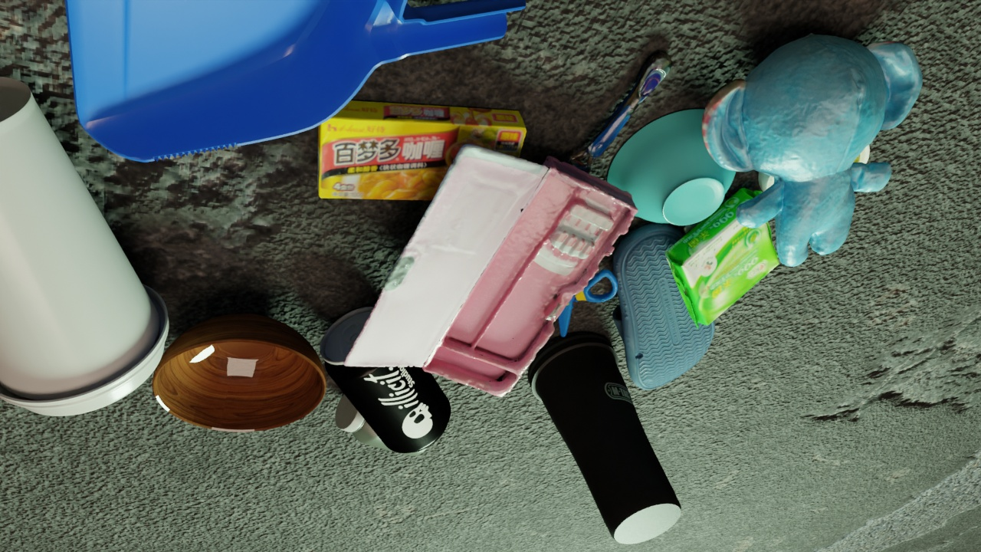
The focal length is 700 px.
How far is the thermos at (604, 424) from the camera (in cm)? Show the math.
Edge pixels: (559, 337), (646, 540)
Actual size across the view ≈ 23.5 cm
Size in the image = √((646 - 559)² + (540 - 337)²) = 221 px
Distance from the camera = focal length · actual size / size in the image = 700 · 23.5 / 221 = 74.4 cm
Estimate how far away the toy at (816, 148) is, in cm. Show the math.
Edge pixels: (800, 38), (800, 264)
Actual size across the view ≈ 17.9 cm
Size in the image = 264 - 38 = 226 px
Distance from the camera = focal length · actual size / size in the image = 700 · 17.9 / 226 = 55.4 cm
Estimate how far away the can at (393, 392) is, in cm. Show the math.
Edge pixels: (325, 332), (429, 446)
Actual size across the view ≈ 15.2 cm
Size in the image = √((429 - 325)² + (446 - 332)²) = 154 px
Distance from the camera = focal length · actual size / size in the image = 700 · 15.2 / 154 = 69.1 cm
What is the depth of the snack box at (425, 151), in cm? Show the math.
Edge pixels: (318, 149), (520, 154)
Actual size across the view ≈ 15.5 cm
Size in the image = √((520 - 318)² + (154 - 149)²) = 202 px
Distance from the camera = focal length · actual size / size in the image = 700 · 15.5 / 202 = 53.7 cm
